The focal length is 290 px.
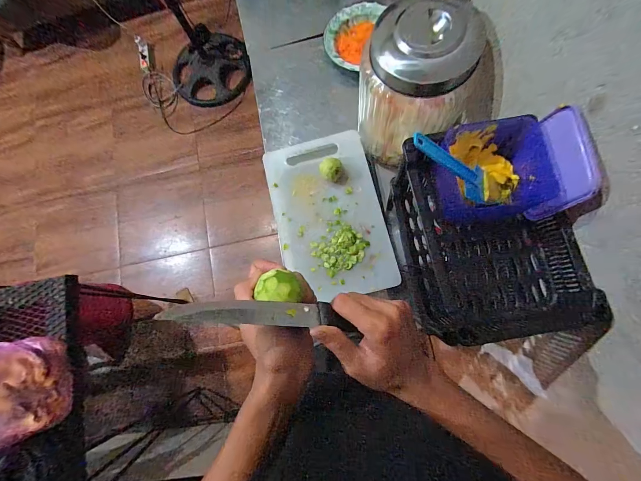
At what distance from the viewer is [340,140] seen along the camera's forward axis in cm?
73.4

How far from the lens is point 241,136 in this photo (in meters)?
1.635

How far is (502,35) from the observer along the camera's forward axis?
46.8 centimetres

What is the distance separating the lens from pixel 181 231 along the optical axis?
1.604m

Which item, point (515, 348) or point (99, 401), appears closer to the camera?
point (515, 348)

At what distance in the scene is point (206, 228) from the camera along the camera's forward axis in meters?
1.589

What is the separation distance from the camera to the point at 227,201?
1.590m

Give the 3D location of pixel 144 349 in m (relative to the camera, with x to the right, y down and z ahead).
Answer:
(-0.916, 0.570, 1.529)

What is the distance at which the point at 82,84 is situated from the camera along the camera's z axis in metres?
1.966

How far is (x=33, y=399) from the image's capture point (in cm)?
63.0

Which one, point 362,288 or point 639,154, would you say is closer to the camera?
point 639,154

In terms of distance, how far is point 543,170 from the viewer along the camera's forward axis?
399 mm

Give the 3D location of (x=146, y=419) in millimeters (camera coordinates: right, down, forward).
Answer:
(-877, 901, 1479)

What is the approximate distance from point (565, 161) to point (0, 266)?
2700 mm

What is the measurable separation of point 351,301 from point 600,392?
43.0cm

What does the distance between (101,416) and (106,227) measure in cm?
96.1

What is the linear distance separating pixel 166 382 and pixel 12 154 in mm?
1748

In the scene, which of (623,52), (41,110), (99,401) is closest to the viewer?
(623,52)

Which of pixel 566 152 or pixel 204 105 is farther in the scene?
pixel 204 105

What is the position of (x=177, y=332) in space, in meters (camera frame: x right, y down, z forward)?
(-0.779, 0.499, 1.597)

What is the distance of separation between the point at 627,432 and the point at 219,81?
81.94 inches

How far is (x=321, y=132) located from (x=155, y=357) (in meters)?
1.465

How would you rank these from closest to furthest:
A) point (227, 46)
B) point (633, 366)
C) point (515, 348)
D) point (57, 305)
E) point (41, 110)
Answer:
point (633, 366) → point (515, 348) → point (57, 305) → point (227, 46) → point (41, 110)
